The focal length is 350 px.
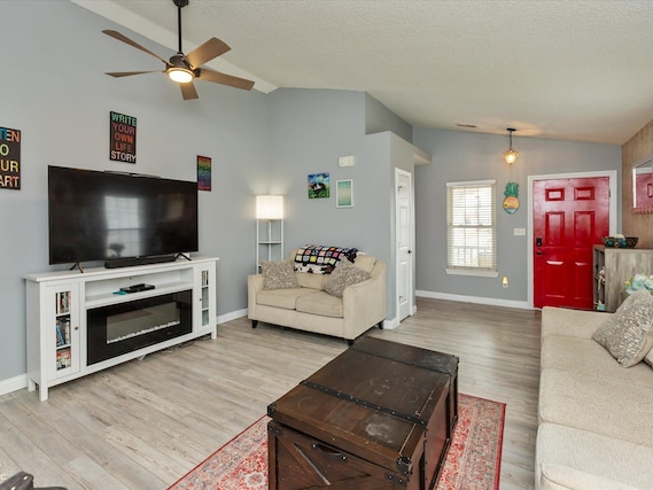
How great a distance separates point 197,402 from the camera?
254 centimetres

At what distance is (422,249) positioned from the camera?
6203mm

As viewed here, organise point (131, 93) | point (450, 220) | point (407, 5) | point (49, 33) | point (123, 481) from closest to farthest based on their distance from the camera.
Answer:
point (123, 481) < point (407, 5) < point (49, 33) < point (131, 93) < point (450, 220)

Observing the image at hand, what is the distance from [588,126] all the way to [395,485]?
433 cm

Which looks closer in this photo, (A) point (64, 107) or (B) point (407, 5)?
(B) point (407, 5)

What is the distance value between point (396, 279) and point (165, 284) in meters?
2.70

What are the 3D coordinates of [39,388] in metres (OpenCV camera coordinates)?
(-2.17, 1.08, 2.60)

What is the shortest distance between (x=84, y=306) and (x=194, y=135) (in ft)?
7.66

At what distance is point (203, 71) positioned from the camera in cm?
287

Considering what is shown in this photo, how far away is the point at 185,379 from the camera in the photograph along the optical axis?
2.91m

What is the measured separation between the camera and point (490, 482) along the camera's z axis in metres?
1.78

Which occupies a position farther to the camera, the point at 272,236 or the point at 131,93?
the point at 272,236

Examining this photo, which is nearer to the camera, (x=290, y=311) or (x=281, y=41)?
(x=281, y=41)

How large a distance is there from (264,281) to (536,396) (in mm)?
2977

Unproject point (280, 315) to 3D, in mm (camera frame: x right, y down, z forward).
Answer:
(-538, 815, 4079)

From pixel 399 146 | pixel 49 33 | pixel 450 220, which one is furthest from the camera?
pixel 450 220

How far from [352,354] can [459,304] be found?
3909mm

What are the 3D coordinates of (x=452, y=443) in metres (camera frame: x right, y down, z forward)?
(0.75, 1.18, 2.10)

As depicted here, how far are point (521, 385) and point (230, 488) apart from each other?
2.32 m

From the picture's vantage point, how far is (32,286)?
8.64ft

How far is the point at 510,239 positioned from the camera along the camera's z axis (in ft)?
17.8

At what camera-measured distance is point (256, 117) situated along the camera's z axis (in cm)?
510

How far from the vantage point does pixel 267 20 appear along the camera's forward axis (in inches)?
114
